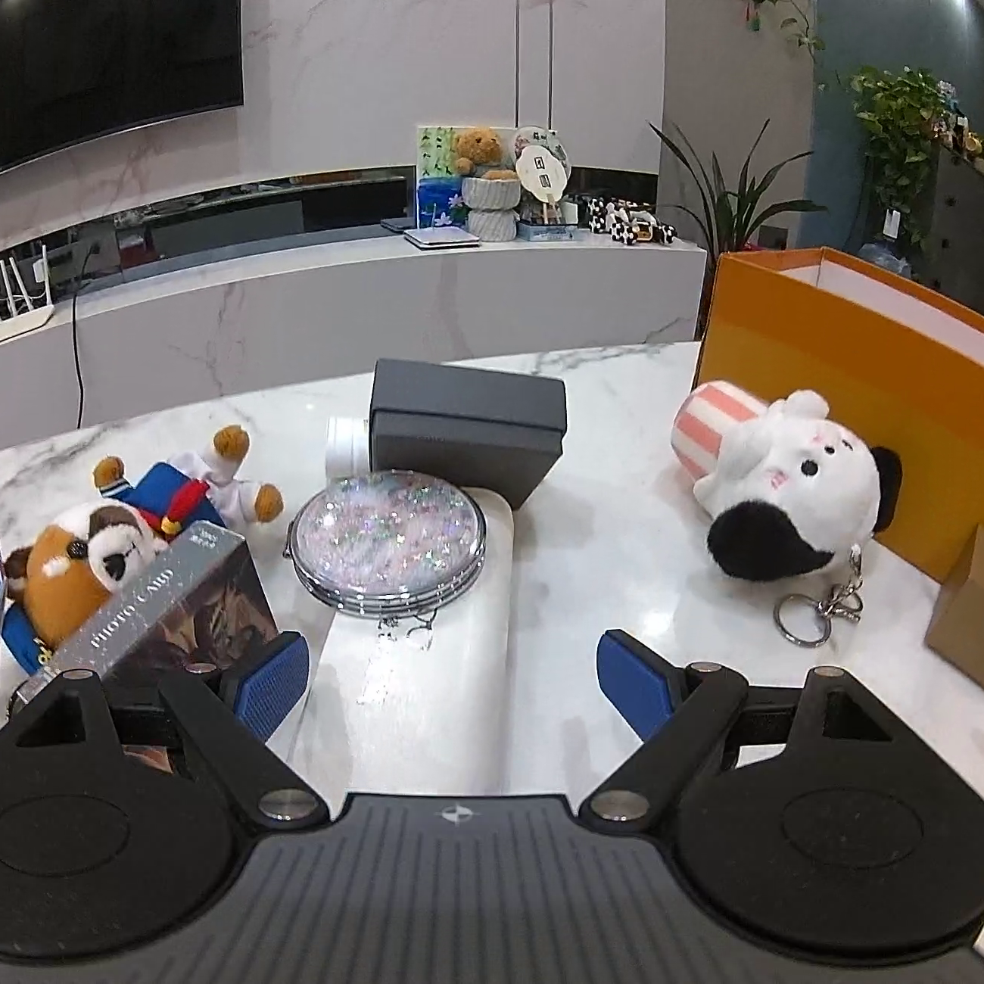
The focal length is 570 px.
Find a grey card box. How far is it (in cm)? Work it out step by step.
Location: (475, 428)
Edges: (369, 423), (561, 447)
Apparent span = sqrt((561 - 369)**2 + (447 - 423)**2) = 193 px
True span ~ 7.5 cm
Distance from the camera = focal length * true span / apparent span = 570 * 7.5 / 193 = 22.2 cm
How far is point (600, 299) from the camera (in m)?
1.363
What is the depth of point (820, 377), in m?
0.258
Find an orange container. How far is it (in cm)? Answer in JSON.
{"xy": [929, 381], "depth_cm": 20.3}
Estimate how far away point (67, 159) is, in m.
0.915
